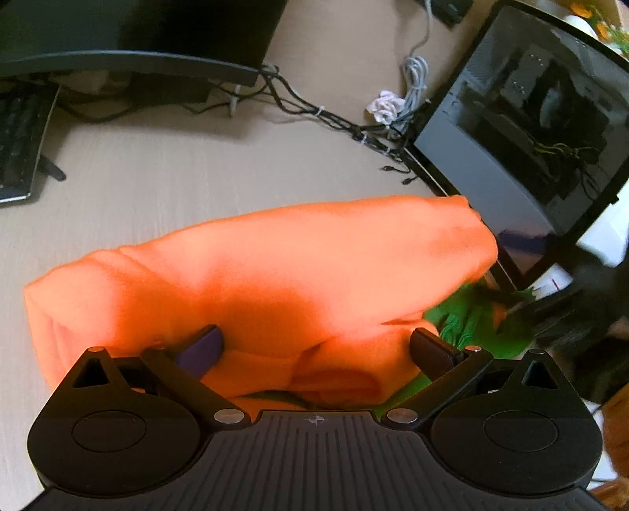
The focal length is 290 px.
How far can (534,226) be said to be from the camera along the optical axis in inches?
13.92

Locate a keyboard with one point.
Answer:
[19, 146]

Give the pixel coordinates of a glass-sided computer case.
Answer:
[527, 129]

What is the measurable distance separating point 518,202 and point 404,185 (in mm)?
196

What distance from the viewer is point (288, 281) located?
133 mm

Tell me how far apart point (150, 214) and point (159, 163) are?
7.6 cm

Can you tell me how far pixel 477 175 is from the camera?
17.28 inches

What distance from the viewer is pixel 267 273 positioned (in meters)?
0.132

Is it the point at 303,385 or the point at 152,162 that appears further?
the point at 152,162

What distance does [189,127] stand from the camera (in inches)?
12.39

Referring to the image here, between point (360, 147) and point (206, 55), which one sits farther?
point (360, 147)

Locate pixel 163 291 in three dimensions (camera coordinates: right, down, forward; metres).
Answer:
(-0.067, 0.012, 0.115)

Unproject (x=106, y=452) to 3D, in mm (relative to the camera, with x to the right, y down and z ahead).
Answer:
(-44, 39, 39)

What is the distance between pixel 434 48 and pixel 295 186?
44.0cm

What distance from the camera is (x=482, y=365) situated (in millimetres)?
79

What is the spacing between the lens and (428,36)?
409 millimetres

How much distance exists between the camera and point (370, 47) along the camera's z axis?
0.417 meters

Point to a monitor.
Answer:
(129, 34)

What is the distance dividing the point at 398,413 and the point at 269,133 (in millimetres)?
401

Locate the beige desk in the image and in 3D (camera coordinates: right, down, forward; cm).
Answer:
(164, 177), at (-14.6, -8.2, 24.6)
